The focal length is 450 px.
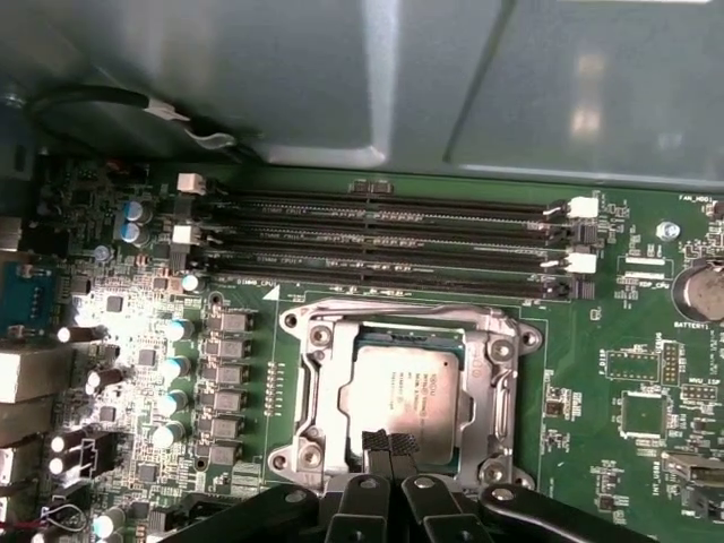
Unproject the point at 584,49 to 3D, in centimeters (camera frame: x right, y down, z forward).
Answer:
(4.8, -4.9, 9.5)

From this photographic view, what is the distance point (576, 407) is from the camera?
0.172 meters

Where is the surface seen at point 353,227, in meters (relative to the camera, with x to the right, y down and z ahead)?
(-0.003, -0.020, 0.179)

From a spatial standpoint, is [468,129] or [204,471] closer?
[468,129]

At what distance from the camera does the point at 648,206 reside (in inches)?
6.97

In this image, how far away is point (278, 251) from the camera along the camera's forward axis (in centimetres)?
18.1

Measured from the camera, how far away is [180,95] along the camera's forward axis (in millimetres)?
140

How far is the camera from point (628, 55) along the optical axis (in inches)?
3.78

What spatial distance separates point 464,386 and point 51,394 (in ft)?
0.544

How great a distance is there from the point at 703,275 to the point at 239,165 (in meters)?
0.188

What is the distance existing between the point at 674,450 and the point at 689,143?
11.4 cm

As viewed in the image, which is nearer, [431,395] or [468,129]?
[468,129]

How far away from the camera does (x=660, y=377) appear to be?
0.564 feet

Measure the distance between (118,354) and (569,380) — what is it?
0.597 feet

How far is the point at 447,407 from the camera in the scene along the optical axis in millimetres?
167

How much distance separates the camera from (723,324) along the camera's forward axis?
17.2 cm

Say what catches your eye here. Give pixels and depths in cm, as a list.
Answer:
- green board (634, 339): 17.3 cm
- cpu (402, 393): 16.9 cm
- round coin battery (699, 289): 16.8 cm
- grey case wall (475, 79): 11.0 cm
- cover (487, 373): 16.8 cm

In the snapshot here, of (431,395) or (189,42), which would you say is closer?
(189,42)
